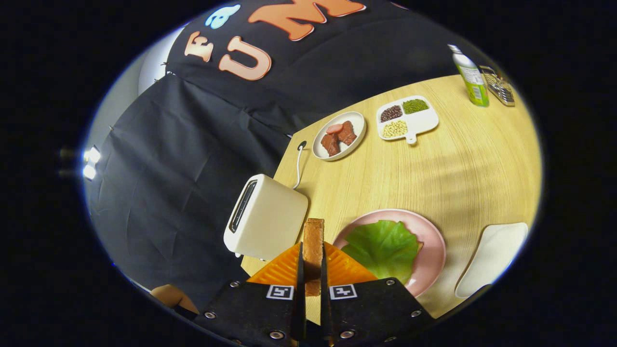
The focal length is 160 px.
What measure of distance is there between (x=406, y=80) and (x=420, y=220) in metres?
0.609

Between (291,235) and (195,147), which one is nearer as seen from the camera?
(291,235)

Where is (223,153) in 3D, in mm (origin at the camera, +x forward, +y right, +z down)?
(886, -576, -197)

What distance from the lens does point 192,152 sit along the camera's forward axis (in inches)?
30.24

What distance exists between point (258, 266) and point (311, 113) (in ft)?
3.055

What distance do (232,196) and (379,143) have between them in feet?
2.887

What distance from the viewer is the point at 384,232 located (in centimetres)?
22.4

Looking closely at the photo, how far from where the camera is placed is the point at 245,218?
0.961 feet

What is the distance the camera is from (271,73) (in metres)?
0.605

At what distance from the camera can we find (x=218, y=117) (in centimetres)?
86.3

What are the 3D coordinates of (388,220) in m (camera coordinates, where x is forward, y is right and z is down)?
(0.229, 0.122, 0.077)

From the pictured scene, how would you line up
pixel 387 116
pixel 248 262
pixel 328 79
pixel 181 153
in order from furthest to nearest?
pixel 181 153 > pixel 328 79 > pixel 248 262 > pixel 387 116

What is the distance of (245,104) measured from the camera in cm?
90.2

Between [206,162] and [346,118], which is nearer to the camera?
[346,118]

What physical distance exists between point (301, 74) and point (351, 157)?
0.549m

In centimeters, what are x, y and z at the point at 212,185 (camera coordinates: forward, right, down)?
(82.6, -61.6, 4.2)

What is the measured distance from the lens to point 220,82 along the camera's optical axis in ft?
2.288

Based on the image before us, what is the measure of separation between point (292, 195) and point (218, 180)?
0.713m

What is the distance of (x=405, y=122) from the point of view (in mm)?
301

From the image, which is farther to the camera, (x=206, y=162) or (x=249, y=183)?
(x=206, y=162)

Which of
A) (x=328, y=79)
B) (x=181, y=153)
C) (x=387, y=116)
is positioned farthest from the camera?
(x=181, y=153)

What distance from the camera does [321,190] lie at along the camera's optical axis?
1.383 ft

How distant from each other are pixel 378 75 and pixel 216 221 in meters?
1.200
